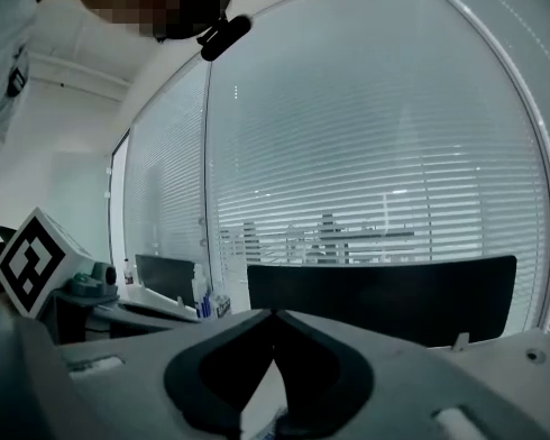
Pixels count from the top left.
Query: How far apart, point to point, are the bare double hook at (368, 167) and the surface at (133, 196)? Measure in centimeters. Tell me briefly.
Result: I don't see the bare double hook anywhere in the frame.
